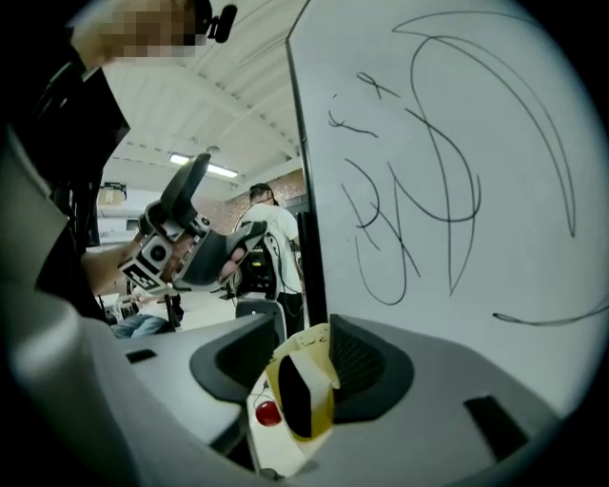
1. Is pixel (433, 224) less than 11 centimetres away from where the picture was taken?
yes
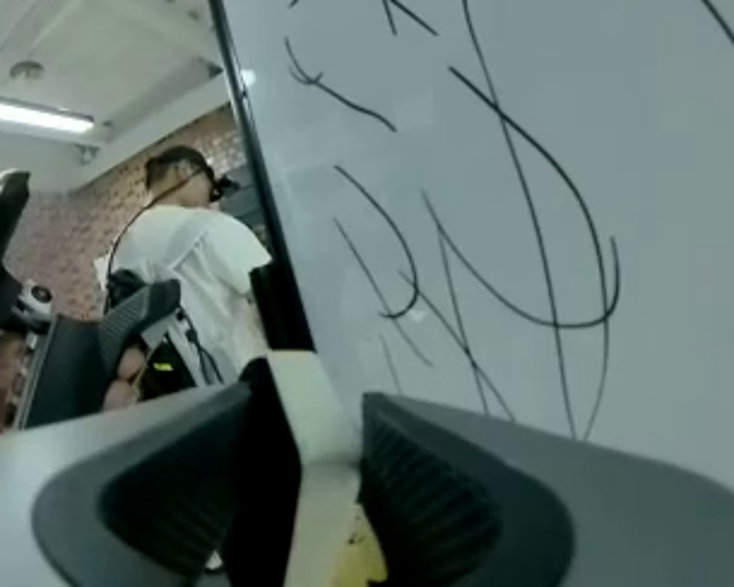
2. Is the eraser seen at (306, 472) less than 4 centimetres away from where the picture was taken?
no
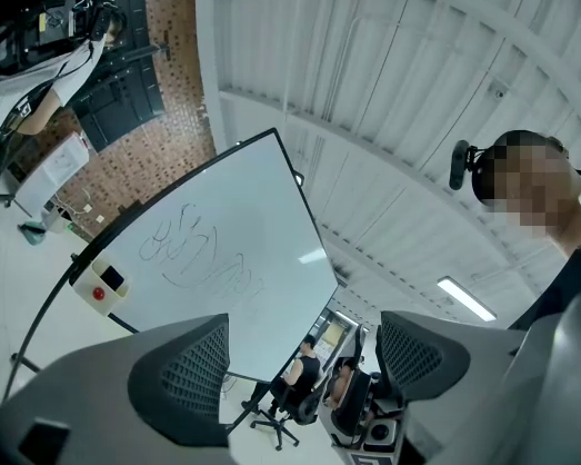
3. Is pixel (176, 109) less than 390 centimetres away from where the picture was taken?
yes
